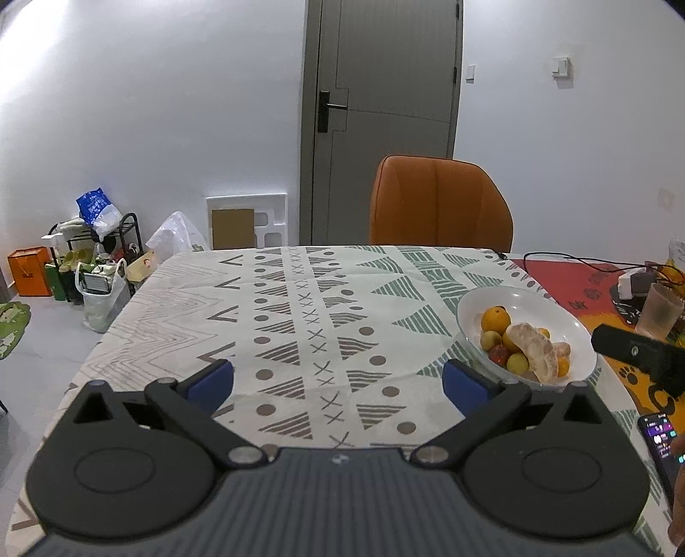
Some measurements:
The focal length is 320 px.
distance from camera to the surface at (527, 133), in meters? 1.073 meters.
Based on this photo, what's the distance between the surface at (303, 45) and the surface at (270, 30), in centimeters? Somewhere around 20.4 centimeters.
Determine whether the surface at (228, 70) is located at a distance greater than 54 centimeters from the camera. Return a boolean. True
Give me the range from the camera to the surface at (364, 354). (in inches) 14.1 inches or so.
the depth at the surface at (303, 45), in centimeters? I'd estimate 132.8 centimeters.
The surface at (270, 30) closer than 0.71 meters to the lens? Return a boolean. False
